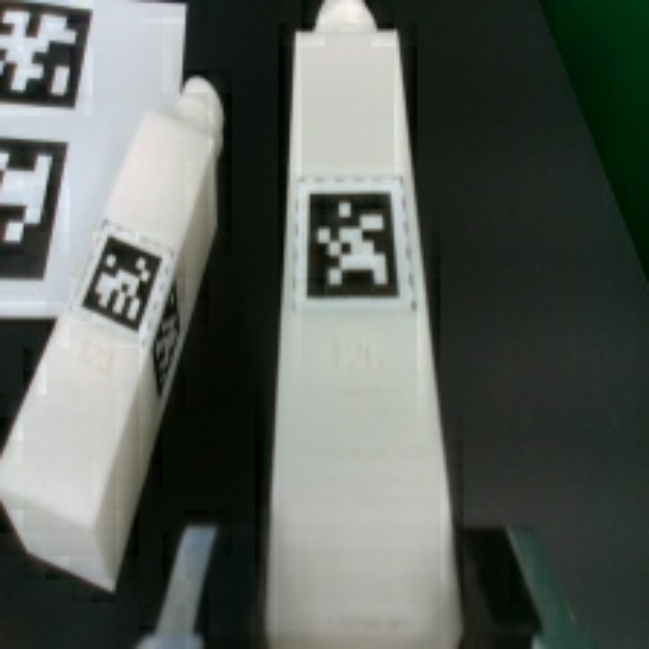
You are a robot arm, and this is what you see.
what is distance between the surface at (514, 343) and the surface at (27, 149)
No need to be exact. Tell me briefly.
Somewhere around 23 cm.
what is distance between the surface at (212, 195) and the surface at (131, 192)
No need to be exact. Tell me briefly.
Somewhere around 3 cm.
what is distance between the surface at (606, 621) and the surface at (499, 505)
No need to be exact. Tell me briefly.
Somewhere around 5 cm.
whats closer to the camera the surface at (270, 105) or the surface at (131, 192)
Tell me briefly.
The surface at (131, 192), it seems.
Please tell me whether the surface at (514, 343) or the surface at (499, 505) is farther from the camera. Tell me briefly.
I'd go with the surface at (514, 343).
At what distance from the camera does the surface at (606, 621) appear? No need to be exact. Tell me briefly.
Depth: 18 cm.
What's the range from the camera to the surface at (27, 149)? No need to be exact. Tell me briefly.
21 cm from the camera.
